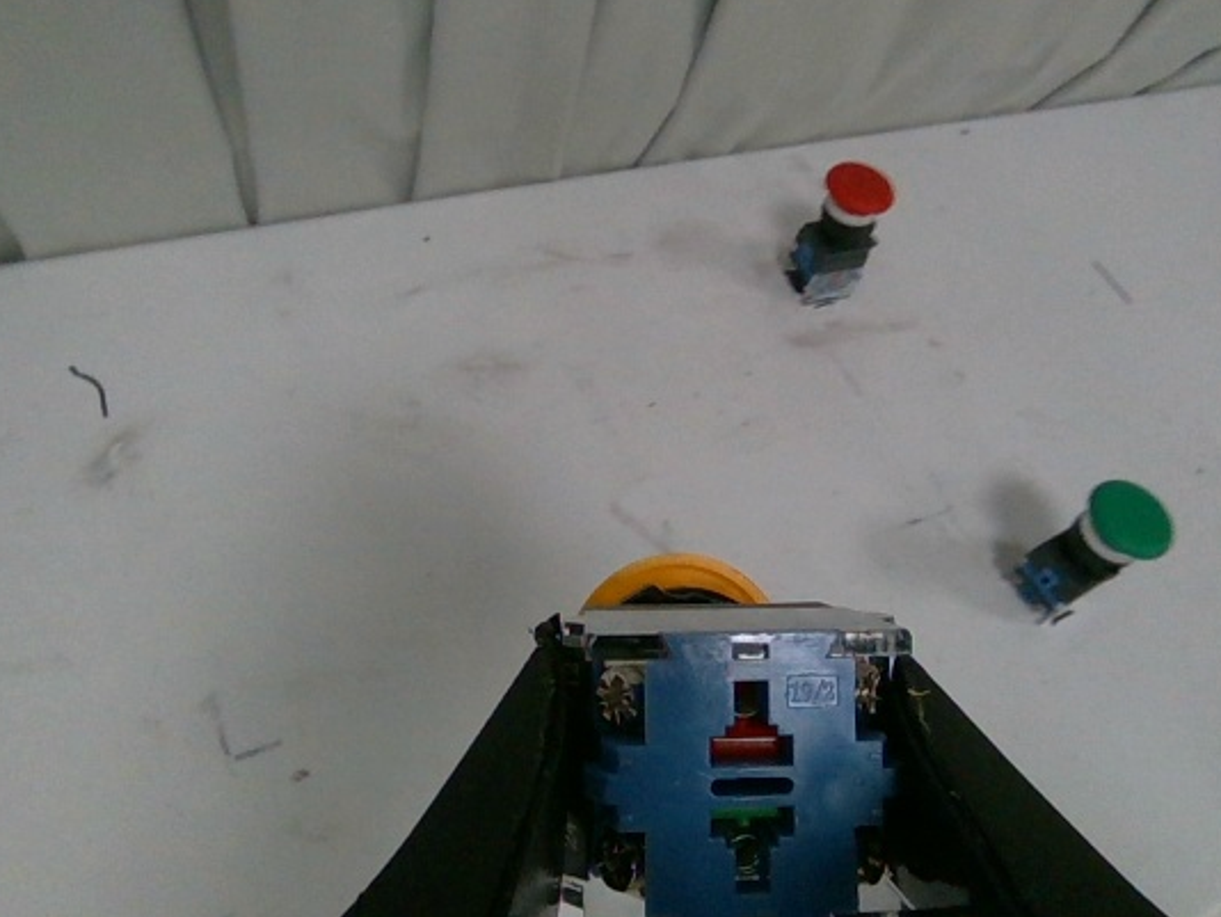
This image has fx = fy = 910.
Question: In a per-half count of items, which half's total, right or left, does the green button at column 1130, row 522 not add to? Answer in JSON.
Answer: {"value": "left"}

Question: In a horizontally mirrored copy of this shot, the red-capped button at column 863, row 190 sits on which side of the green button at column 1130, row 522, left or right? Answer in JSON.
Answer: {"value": "right"}

